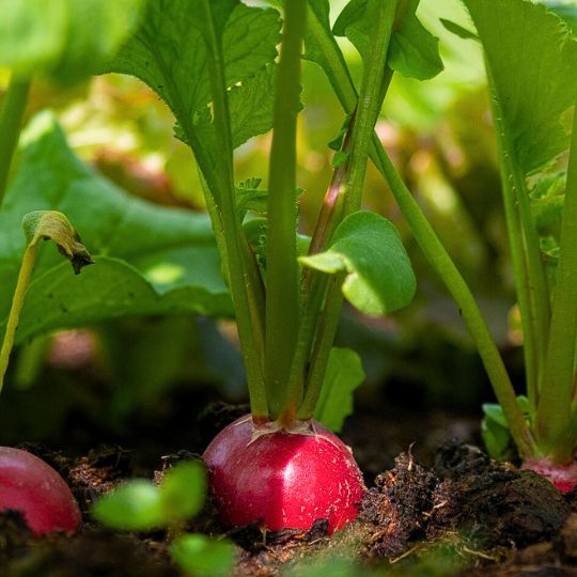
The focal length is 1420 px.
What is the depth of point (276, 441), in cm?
24.8
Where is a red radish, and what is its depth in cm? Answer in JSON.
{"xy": [282, 477], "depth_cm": 24.3}
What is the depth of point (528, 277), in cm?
29.1
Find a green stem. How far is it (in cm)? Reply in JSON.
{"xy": [525, 258], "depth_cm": 29.4}
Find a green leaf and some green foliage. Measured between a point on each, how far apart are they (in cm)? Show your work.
Green leaf: pixel (369, 263), depth ≈ 21.8 cm
Green foliage: pixel (155, 500), depth ≈ 19.5 cm
Difference across the image ≈ 4.5 cm
Depth difference = 21.8 - 19.5 = 2.3 cm
Straight-line distance = √(difference across the image² + depth difference²) = √(4.5² + 2.3²) = 5.1 cm
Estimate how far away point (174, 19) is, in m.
0.242
